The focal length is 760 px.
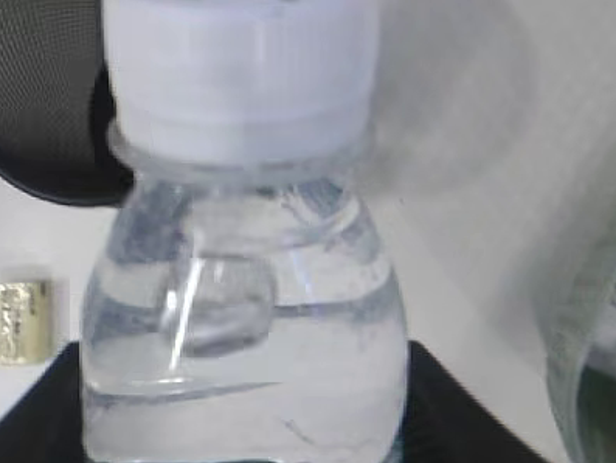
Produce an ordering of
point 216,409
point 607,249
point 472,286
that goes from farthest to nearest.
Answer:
point 472,286, point 607,249, point 216,409

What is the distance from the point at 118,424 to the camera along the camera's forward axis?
0.10 metres

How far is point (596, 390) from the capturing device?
26.8cm

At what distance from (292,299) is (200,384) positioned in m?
0.02

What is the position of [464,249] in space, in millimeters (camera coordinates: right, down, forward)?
(57, 6, 286)

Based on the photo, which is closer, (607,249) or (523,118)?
(607,249)

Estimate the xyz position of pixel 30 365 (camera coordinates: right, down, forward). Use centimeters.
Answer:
(-11.3, 5.5, 30.5)

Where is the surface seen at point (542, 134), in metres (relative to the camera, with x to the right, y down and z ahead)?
(0.085, -0.035, 0.284)

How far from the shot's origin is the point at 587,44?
0.28 metres

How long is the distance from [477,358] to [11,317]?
7.02 inches

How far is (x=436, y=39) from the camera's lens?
290 mm

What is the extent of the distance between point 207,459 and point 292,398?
0.01m

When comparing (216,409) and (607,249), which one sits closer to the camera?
(216,409)

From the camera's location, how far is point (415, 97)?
0.29 meters

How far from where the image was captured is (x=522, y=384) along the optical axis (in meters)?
0.28

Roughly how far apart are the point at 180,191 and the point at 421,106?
201mm

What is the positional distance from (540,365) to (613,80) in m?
0.10

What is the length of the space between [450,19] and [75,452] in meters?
0.24

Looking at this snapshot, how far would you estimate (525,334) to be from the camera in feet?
0.93

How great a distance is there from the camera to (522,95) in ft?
0.94

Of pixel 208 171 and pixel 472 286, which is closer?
pixel 208 171

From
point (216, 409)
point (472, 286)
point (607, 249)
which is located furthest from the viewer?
point (472, 286)

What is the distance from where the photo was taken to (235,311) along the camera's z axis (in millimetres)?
101
